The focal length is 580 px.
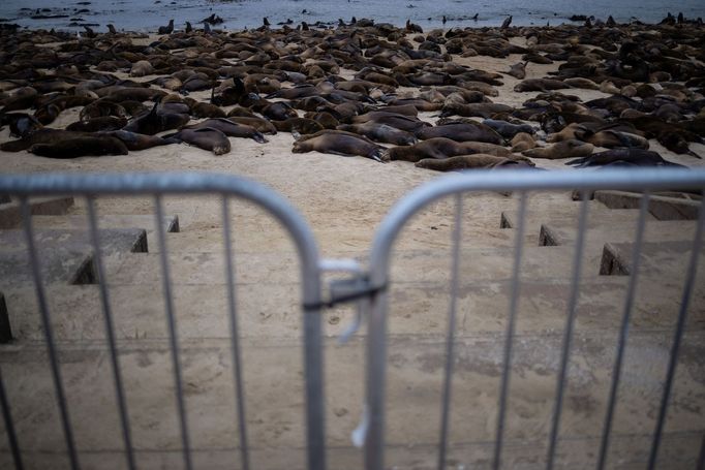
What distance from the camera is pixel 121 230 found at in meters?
5.36

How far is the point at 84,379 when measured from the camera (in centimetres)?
310

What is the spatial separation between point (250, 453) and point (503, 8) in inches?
2047

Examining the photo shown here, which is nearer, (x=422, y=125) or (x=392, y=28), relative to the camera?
(x=422, y=125)

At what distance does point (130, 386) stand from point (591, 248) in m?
4.02

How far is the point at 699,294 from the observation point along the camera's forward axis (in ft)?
13.9

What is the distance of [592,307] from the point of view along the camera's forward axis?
3967 mm

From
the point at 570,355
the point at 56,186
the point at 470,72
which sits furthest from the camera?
the point at 470,72

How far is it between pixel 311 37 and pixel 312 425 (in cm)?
2223

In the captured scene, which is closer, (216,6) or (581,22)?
(581,22)

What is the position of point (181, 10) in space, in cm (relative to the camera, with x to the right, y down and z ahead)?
(-1369, -1795, 4678)

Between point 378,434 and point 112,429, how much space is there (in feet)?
4.94

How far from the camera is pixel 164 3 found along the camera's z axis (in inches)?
2112

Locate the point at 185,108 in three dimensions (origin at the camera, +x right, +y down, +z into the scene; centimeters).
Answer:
(-336, -254, 1177)

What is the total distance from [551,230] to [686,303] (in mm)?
3603

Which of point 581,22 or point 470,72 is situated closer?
point 470,72

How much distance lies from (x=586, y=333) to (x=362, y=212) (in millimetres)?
3937

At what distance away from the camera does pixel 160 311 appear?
12.8 feet

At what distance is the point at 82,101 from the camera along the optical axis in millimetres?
12617

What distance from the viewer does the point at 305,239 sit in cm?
179

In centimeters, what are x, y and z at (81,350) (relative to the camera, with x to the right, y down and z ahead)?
(-154, 66, 332)

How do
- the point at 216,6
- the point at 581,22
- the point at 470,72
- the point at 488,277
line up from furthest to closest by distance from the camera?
1. the point at 216,6
2. the point at 581,22
3. the point at 470,72
4. the point at 488,277

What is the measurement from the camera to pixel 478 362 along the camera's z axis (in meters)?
3.24
